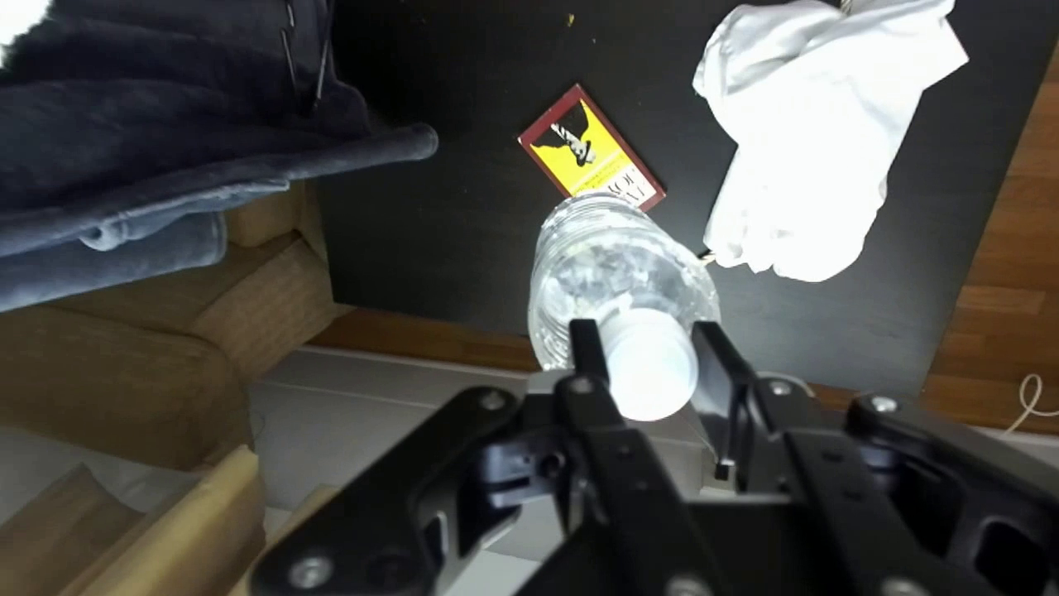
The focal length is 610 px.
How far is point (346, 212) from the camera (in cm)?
94.3
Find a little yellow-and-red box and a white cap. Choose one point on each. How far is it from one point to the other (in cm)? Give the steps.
Little yellow-and-red box: at (591, 144), depth ≈ 78.4 cm
White cap: at (651, 373), depth ≈ 16.5 cm
Gap in the image plane ≈ 22.5 cm
Depth gap = 78.4 - 16.5 = 61.9 cm
Distance = sqrt(gap in the image plane^2 + depth gap^2) = sqrt(22.5^2 + 61.9^2) = 65.9 cm
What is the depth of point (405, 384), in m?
1.471
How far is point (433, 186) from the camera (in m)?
0.885
